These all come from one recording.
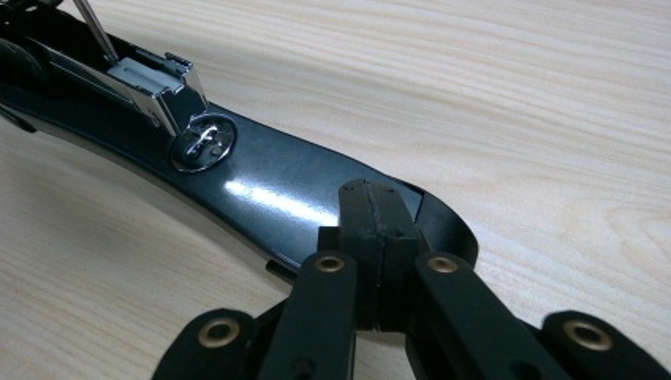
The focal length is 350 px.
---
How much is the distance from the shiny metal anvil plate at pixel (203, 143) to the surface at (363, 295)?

About 0.084m.

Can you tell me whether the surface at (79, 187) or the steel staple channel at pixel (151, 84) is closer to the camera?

The steel staple channel at pixel (151, 84).

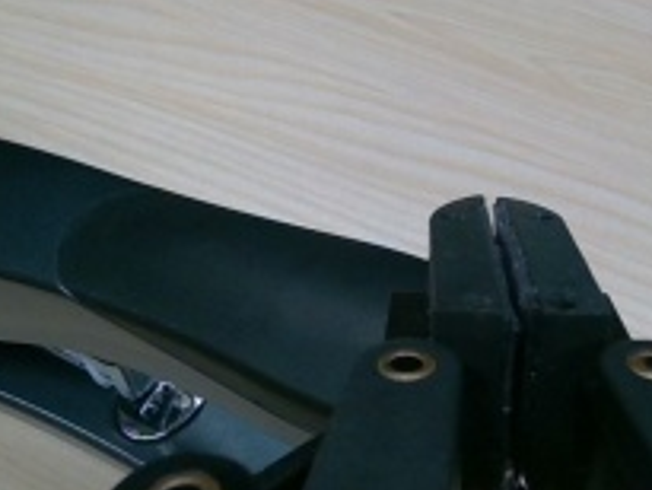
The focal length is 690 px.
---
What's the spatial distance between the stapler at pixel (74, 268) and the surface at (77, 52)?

About 0.202m.

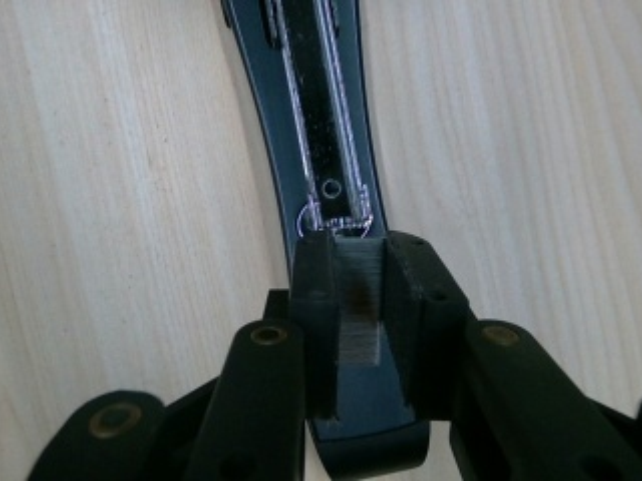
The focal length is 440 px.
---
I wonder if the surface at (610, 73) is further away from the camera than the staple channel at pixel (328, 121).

Yes.

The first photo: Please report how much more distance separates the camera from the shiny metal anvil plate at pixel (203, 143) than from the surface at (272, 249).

About 0.029m.

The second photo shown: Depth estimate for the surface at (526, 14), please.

About 0.332m.

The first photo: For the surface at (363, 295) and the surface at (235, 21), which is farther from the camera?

The surface at (235, 21).

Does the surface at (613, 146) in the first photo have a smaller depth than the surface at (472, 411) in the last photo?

No.

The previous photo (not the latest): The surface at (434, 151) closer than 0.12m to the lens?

No.

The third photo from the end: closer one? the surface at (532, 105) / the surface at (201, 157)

The surface at (201, 157).

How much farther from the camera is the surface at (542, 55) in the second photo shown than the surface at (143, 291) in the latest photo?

0.132m.

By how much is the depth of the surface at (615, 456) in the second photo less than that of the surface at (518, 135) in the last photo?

0.121m.

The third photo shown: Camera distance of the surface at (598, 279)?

About 0.191m.

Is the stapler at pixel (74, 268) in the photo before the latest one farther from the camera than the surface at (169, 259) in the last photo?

No.

